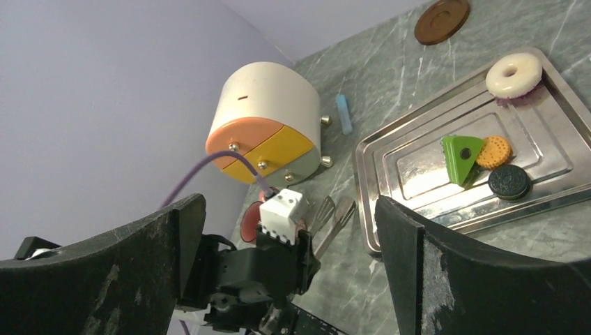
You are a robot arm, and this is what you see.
Seen from the camera, the point at (x=10, y=155) lies at a depth of 24.0 inches.
Of the point at (x=70, y=262) and the point at (x=347, y=68), the lower depth value goes to the point at (x=70, y=262).
The point at (x=292, y=161) lies at roughly 25.4 inches from the camera.
The straight-line distance between the point at (x=347, y=68) and the point at (x=10, y=155) is 30.8 inches.
The point at (x=458, y=61) has a depth from the camera of 21.7 inches.
The distance from the camera to the point at (x=474, y=72) is 19.7 inches.
